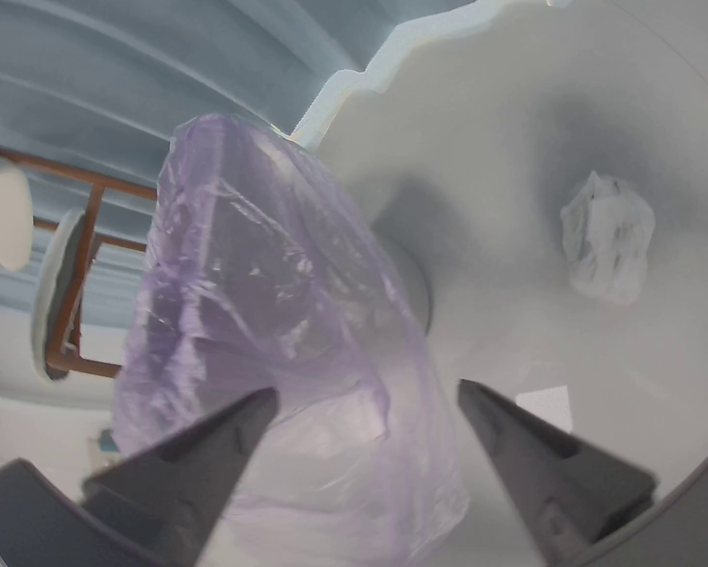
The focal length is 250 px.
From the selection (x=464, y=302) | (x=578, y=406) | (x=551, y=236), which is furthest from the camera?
(x=464, y=302)

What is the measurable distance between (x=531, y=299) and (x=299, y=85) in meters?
0.569

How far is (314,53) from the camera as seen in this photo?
1.298 ft

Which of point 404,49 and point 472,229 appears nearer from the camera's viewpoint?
point 472,229

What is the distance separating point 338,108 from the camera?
0.435m

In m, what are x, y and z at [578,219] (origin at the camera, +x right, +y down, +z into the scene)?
(0.150, -0.040, 0.127)

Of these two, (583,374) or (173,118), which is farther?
(173,118)

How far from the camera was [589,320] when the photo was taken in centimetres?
16.3

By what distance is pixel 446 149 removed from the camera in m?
0.283

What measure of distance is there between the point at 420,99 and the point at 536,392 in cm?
40.5

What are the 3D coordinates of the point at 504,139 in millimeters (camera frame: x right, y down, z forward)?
(174, -166, 233)

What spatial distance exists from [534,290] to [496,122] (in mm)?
205

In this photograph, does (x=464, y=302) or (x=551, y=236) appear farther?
(x=464, y=302)

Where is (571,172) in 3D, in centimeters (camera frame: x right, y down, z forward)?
(21.4, -10.7, 18.1)

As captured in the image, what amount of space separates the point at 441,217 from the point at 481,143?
0.105 metres

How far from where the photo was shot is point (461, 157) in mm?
269

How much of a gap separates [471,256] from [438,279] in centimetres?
4.5

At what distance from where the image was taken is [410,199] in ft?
1.019

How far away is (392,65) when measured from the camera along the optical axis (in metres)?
0.356

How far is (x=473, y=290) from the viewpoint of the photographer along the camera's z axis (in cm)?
24.4

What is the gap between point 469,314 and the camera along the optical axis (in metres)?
0.243

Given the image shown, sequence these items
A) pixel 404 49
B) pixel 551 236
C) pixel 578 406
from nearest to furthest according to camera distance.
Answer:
1. pixel 578 406
2. pixel 551 236
3. pixel 404 49

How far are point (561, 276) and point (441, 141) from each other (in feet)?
0.733
